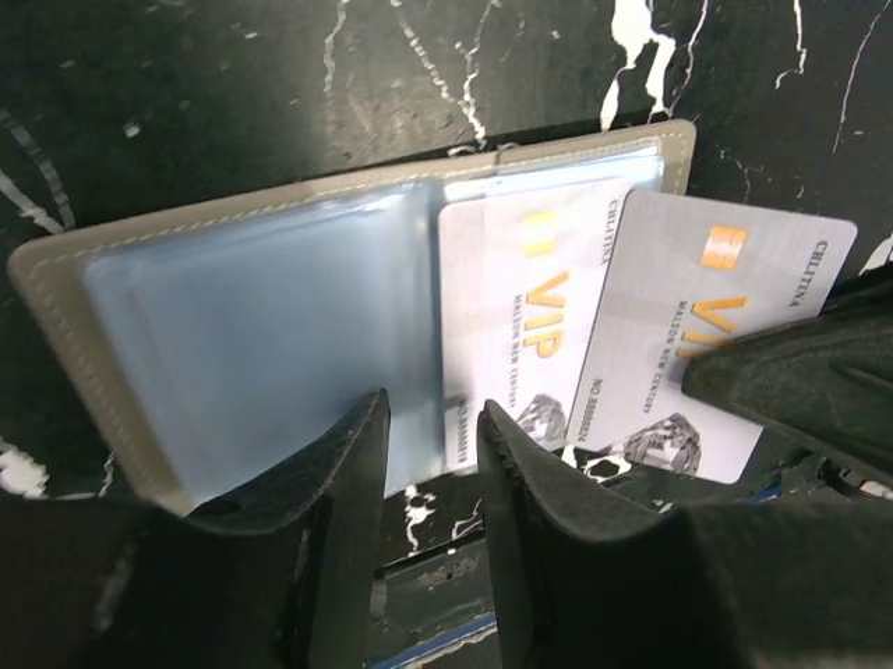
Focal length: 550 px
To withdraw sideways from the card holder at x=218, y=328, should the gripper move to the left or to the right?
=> right
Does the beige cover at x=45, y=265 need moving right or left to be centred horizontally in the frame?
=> right
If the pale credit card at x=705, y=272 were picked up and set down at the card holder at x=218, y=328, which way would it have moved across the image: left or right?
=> left
